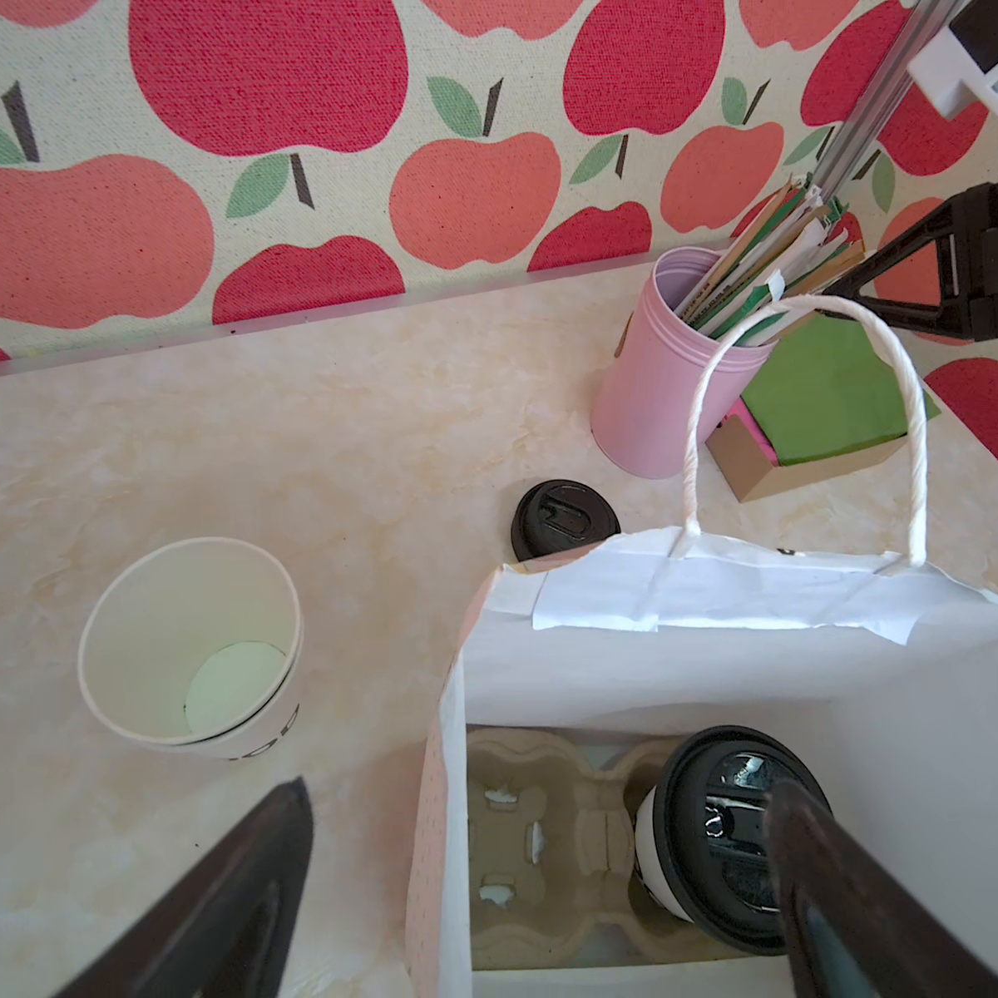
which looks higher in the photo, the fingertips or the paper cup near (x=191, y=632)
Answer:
The paper cup near (x=191, y=632).
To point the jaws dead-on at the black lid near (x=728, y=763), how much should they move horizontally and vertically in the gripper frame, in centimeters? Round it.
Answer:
Right 9 centimeters and down 14 centimeters.
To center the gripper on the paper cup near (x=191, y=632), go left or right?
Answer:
Left.
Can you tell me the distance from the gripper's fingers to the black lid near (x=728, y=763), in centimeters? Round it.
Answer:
21 centimeters.
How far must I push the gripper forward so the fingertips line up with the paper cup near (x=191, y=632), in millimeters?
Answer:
184 millimeters.
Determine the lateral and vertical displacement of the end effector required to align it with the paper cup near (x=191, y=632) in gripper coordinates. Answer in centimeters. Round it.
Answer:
Left 19 centimeters and down 12 centimeters.
